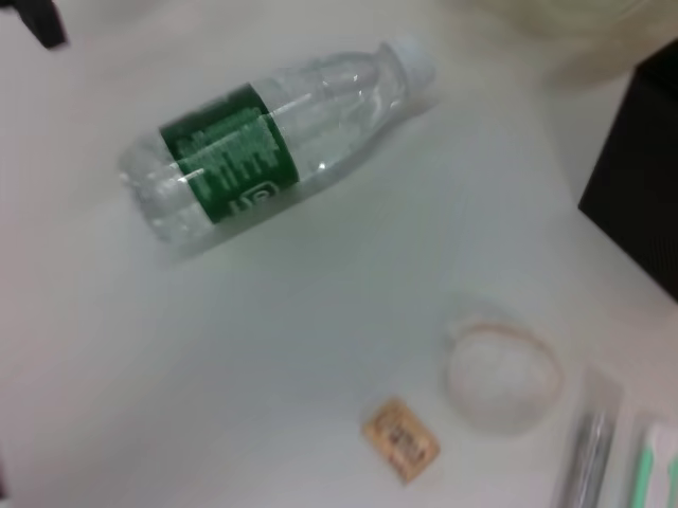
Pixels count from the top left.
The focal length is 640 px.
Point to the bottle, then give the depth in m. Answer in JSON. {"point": [269, 139], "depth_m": 0.336}
